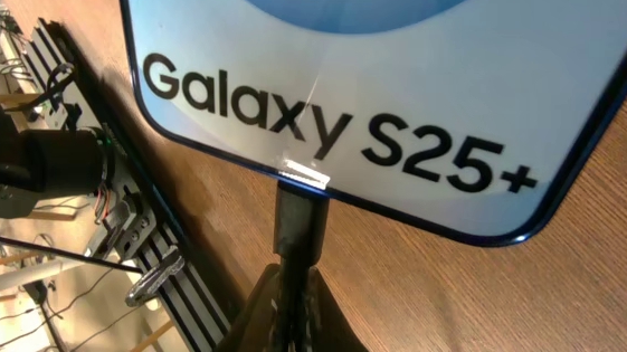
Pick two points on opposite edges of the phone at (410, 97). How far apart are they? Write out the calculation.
Real span ≈ 7.5 cm
Edges: (135, 97), (624, 97)
Apparent span = 624 - 135 = 489 px
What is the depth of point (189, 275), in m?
0.311
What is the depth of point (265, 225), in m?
0.291
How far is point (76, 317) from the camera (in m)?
1.782
